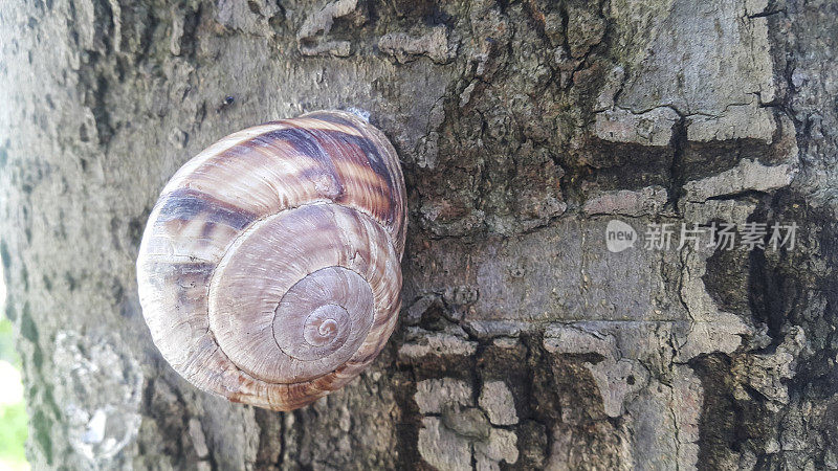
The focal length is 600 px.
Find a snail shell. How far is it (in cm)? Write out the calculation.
Pixel: (278, 260)
Edge pixels: (204, 389), (357, 117)
Size in the image = sqrt((357 - 204)**2 + (389 - 117)**2) = 312 px
Physical size ~ 3.9 cm
Depth = focal length * physical size / size in the image = 600 * 3.9 / 312 = 7.5 cm
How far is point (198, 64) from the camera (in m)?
0.100
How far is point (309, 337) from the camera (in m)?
0.075
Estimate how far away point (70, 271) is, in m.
0.107
